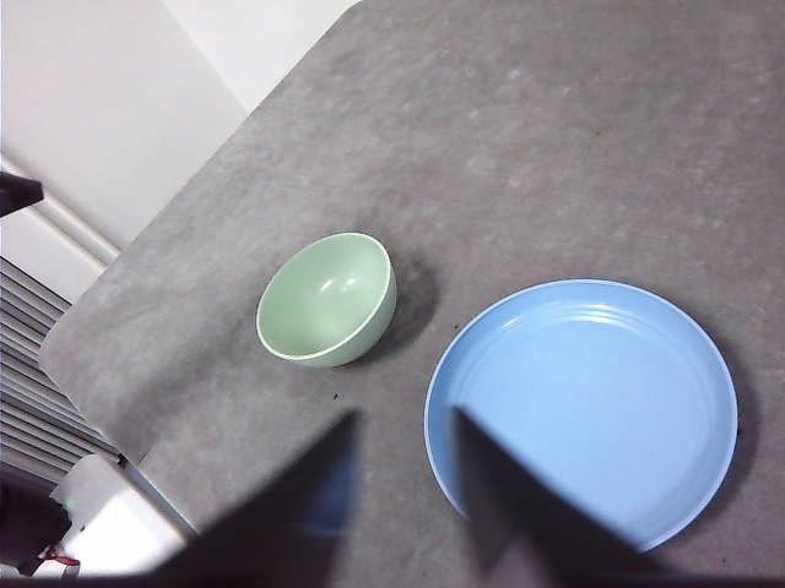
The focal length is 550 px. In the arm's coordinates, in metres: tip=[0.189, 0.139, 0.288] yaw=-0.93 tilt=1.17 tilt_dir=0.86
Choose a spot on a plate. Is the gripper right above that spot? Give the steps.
Plate: at (582, 406)
Going straight down, the gripper lands: below the picture
Error right in the picture ≈ 0.012 m
Error up in the picture ≈ 0.140 m
Picture right, in the arm's axes = (cos(yaw), sin(yaw)) = (cos(-0.93), sin(-0.93)) = (0.598, -0.802)
Picture up, in the arm's axes = (-sin(yaw), cos(yaw)) = (0.802, 0.598)
Move = error right × picture right + error up × picture up = 0.012 × (0.598, -0.802) + 0.140 × (0.802, 0.598) = (0.119, 0.074) m
New position = tip + move = (0.189, 0.139) + (0.119, 0.074) = (0.308, 0.213) m
Length of the move = √(0.119² + 0.074²) = 0.140 m
Lined up (within 0.02 m)? 0.140 ≥ 0.02, so no
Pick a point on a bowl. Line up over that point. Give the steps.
Bowl: at (328, 298)
Going straight down, the gripper lands: below the picture
Error right in the picture ≈ -0.199 m
Error up in the picture ≈ 0.308 m
Picture right, in the arm's axes = (cos(yaw), sin(yaw)) = (cos(-0.93), sin(-0.93)) = (0.598, -0.802)
Picture up, in the arm's axes = (-sin(yaw), cos(yaw)) = (0.802, 0.598)
Move = error right × picture right + error up × picture up = -0.199 × (0.598, -0.802) + 0.308 × (0.802, 0.598) = (0.128, 0.344) m
New position = tip + move = (0.189, 0.139) + (0.128, 0.344) = (0.317, 0.483) m
Length of the move = √(0.128² + 0.344²) = 0.367 m
Lined up before moving (within 0.02 m)? 0.367 ≥ 0.02, so no
